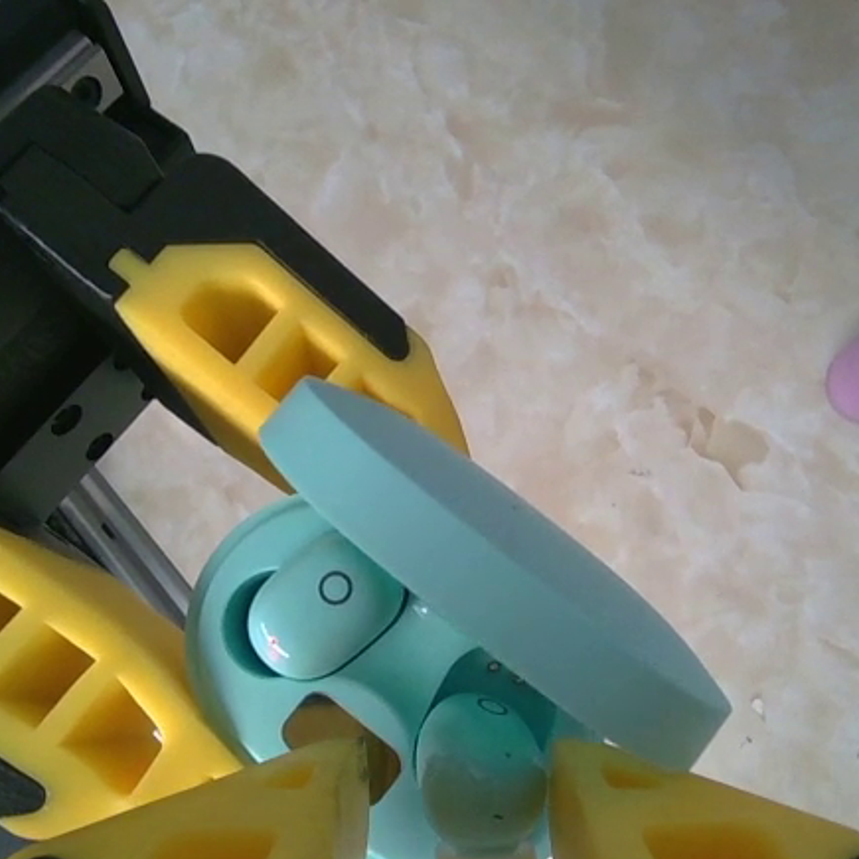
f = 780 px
How far is the earbud at <328, 601> from the fingertips, broken down into sideways, up-down and forward-back? 0.6 in left, then 0.7 in up, then 0.5 in forward
In this wrist-cam shot, should you move up or down to point straight at the lid at <461, 542>? up
What's the camera's distance to the lid at <461, 542>? 2.9 in
